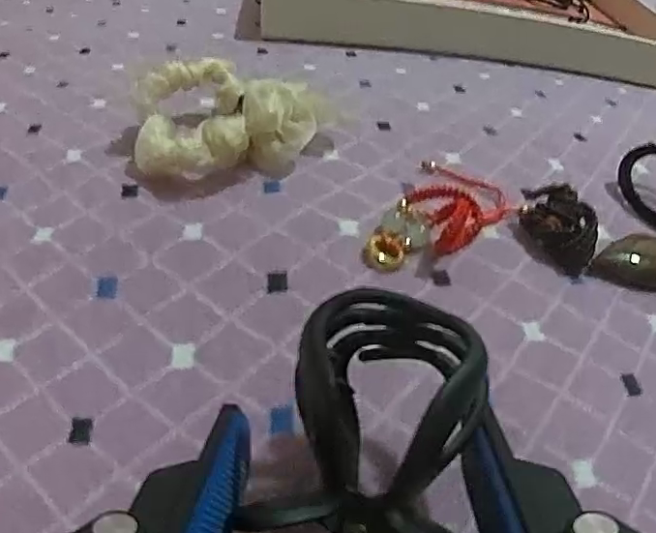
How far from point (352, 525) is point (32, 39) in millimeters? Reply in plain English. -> As the crow flies, point (32, 39) to point (352, 525) is 358 mm.
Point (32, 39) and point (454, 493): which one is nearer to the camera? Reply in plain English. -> In the depth comparison of point (32, 39) and point (454, 493), the closer one is point (454, 493).
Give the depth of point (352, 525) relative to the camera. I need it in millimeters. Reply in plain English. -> The camera is separated from point (352, 525) by 98 mm.
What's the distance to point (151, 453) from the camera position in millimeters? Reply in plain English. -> The distance between the lens and point (151, 453) is 136 mm.
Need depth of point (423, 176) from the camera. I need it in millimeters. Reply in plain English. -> The camera sees point (423, 176) at a depth of 237 mm.
